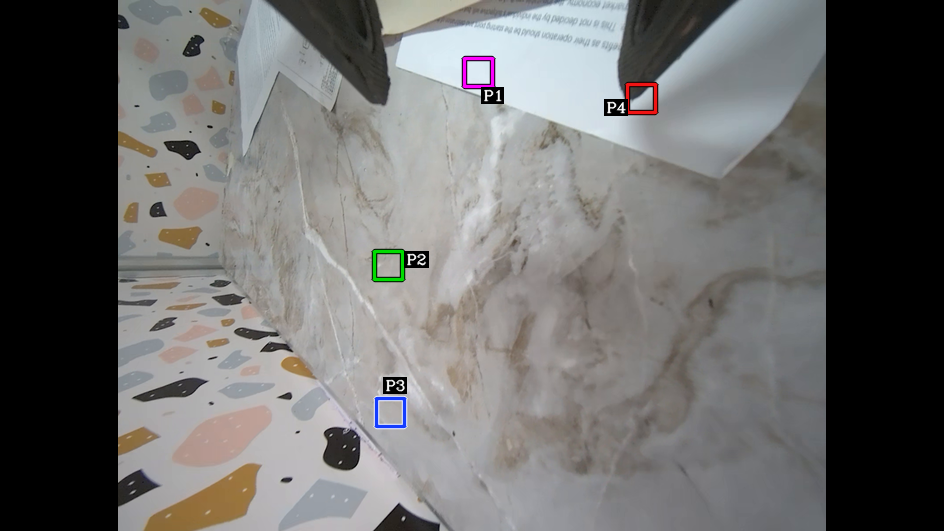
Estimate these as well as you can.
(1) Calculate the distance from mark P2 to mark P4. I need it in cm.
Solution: 16.9 centimeters
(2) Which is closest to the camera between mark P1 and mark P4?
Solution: Mark P4
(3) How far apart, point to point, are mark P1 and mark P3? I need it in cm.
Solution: 19.8 centimeters
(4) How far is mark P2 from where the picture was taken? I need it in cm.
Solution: 20.9 centimeters
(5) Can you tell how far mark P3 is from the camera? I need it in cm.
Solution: 20.5 centimeters
